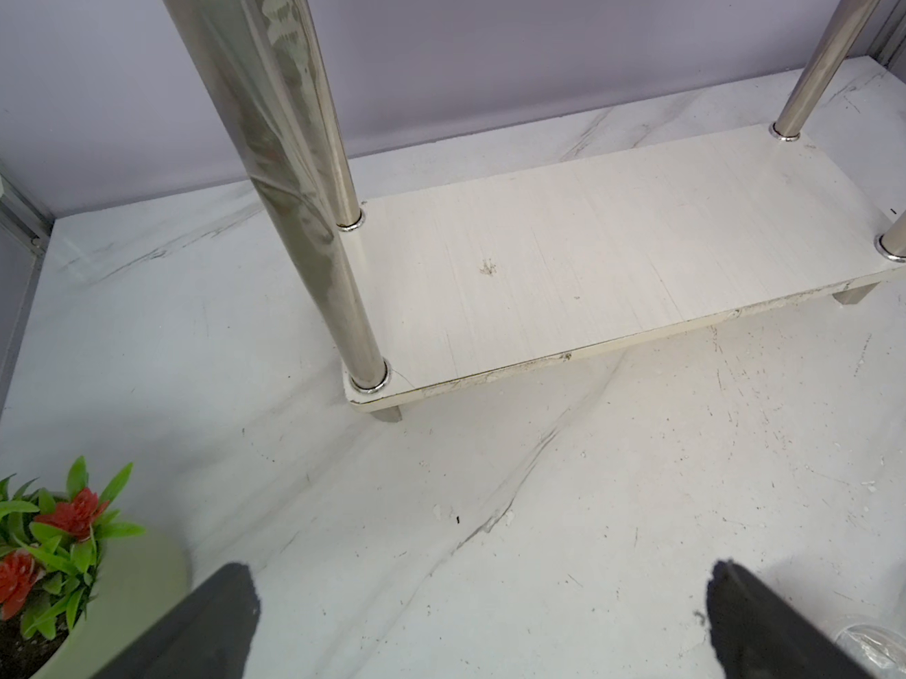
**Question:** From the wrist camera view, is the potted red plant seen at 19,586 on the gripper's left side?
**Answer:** yes

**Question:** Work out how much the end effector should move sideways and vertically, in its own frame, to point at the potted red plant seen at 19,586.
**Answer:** left 9.1 inches, down 4.8 inches

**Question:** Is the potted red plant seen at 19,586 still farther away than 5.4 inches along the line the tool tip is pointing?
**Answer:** no

